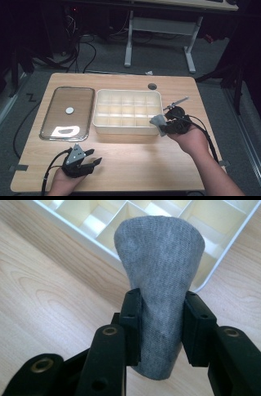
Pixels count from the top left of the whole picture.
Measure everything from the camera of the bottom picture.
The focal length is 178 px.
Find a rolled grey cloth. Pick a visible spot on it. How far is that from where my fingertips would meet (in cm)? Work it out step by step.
Where the fingertips would meet: at (159, 308), depth ≈ 11.2 cm
Rolled grey cloth: at (158, 294), depth ≈ 8.9 cm
Forward = object depth - fingertip depth = 8.9 - 11.2 = -2.3 cm
Right of the fingertips ≈ -0.2 cm
Down from the fingertips ≈ -0.8 cm
Total distance = √(forward² + right² + down²) = √((-2.3)² + (-0.2)² + (-0.8)²) = 2.4 cm
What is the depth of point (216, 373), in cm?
7.0
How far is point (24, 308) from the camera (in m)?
0.22
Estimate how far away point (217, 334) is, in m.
0.07
